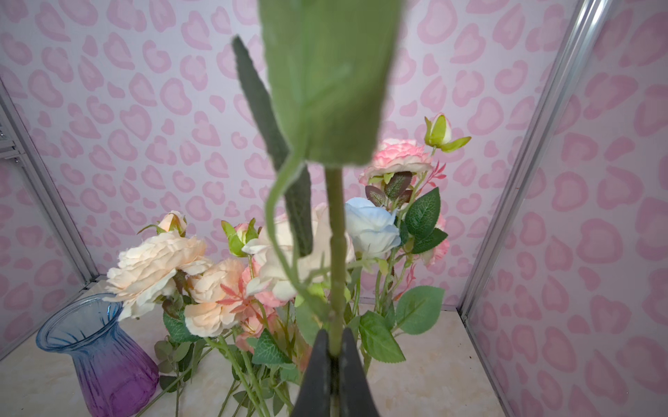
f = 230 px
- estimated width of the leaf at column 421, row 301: 3.8 cm
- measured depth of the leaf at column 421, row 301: 21.6 cm
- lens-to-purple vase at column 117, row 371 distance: 40.6 cm
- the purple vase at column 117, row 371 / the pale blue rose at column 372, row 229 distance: 52.3 cm
